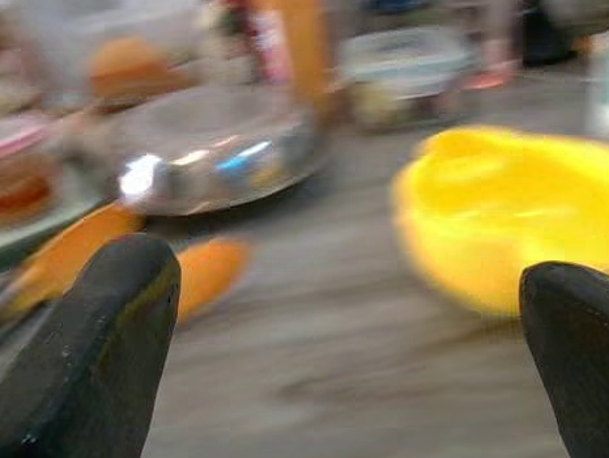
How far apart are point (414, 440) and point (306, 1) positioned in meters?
0.355

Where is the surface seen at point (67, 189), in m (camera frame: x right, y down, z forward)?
(-0.170, -0.029, 0.383)

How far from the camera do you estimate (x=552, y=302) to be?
90mm

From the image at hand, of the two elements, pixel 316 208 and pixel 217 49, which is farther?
pixel 217 49

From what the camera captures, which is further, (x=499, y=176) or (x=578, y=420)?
(x=499, y=176)

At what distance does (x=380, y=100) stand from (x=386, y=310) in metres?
0.258

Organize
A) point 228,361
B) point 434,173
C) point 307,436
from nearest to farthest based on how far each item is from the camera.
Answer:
point 307,436 → point 228,361 → point 434,173

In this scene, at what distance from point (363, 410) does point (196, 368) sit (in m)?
0.079

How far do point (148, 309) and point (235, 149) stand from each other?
27.6cm

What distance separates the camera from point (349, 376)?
219mm

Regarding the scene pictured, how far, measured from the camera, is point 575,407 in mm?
82

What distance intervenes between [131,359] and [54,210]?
1.084 ft

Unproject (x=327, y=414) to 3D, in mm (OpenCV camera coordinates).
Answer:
(9, 72, 205)

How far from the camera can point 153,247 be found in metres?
0.093

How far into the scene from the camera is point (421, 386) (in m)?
0.208

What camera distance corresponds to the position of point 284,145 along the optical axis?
1.167 ft

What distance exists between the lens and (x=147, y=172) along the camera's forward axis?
36.1cm

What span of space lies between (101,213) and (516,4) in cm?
45.2

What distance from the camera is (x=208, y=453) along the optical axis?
0.648ft

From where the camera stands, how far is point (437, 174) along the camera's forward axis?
265mm

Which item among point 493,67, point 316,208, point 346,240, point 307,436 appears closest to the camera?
point 307,436

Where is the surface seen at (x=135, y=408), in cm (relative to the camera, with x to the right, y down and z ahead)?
(-2.5, 2.6, 7.7)

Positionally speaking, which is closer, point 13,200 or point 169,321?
point 169,321
